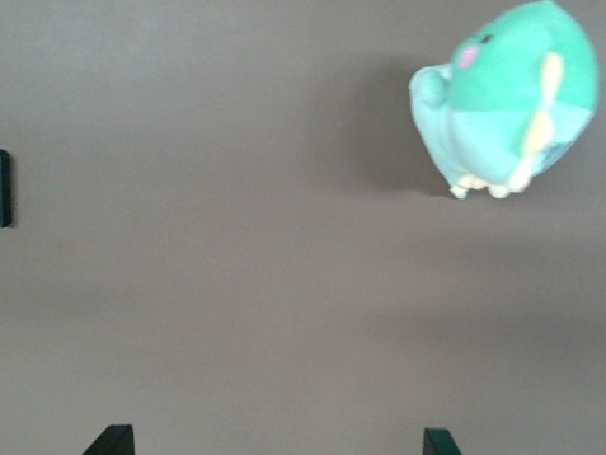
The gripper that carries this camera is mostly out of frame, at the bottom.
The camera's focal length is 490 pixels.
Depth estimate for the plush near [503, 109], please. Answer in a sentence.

The depth is 34.6 cm.

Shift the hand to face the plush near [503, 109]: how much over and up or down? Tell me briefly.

14.6 cm to the right and 14.5 cm up, roughly.

